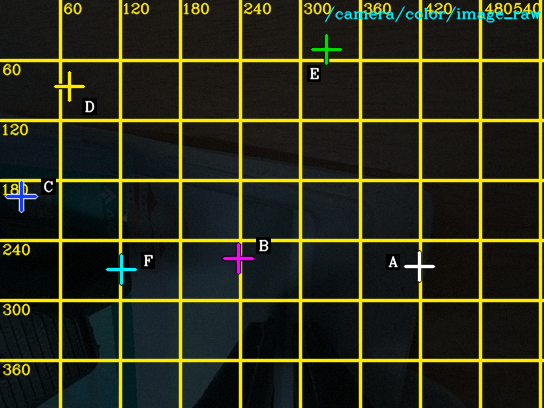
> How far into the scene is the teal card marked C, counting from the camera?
11.8 centimetres, roughly.
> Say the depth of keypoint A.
7.9 centimetres from the camera.
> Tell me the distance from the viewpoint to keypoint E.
About 7.9 centimetres from the camera.
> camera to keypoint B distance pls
9.9 centimetres or so.
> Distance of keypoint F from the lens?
11.7 centimetres from the camera.
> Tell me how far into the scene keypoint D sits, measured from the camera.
12.3 centimetres, roughly.
